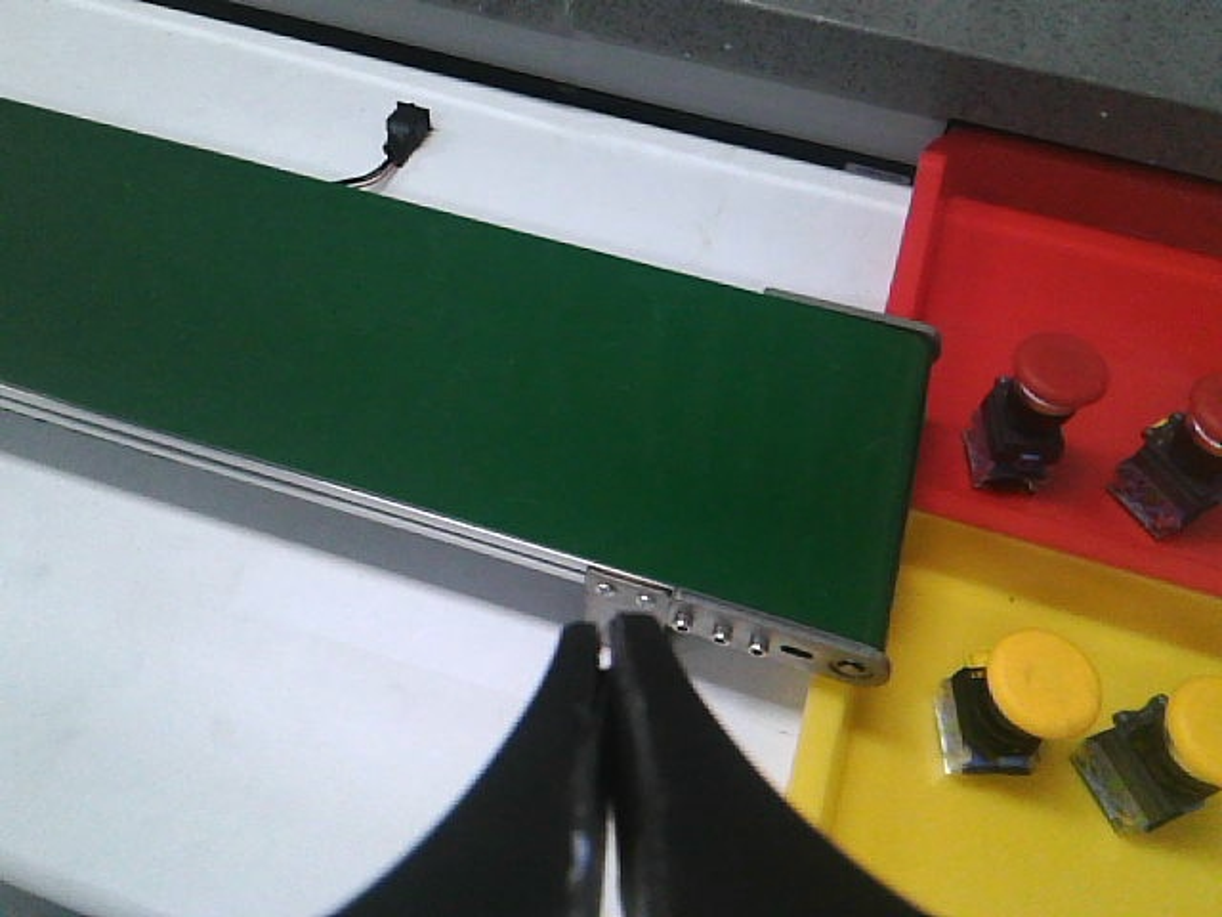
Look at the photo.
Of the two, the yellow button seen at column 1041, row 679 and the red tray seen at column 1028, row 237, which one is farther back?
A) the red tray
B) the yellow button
A
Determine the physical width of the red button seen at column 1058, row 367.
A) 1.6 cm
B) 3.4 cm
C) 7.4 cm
B
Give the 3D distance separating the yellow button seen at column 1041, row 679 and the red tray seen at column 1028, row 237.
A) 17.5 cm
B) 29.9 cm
B
